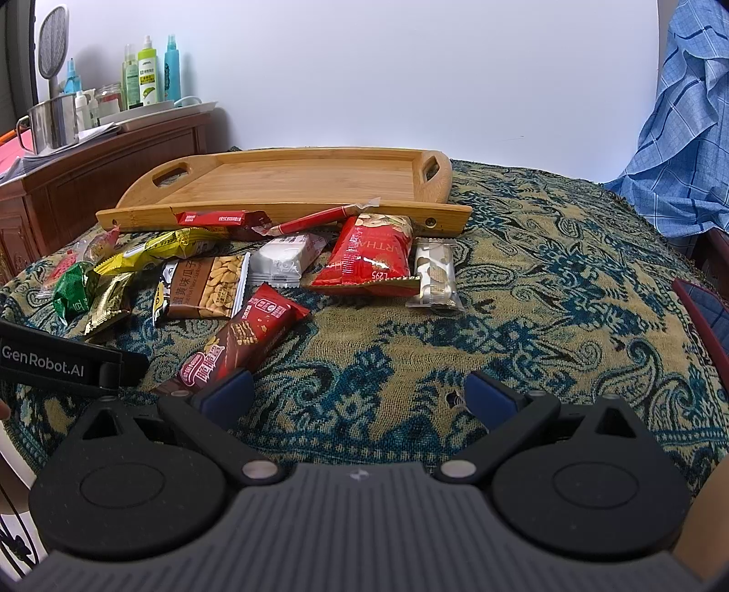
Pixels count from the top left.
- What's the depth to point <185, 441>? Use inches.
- 2.6in
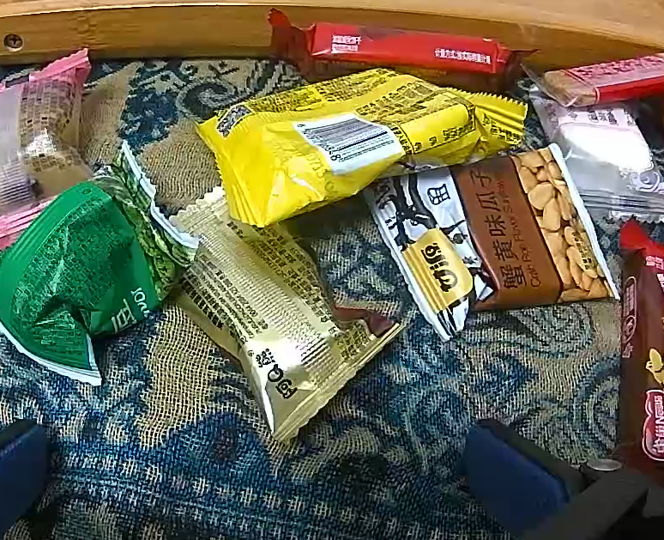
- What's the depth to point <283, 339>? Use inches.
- 5.9in
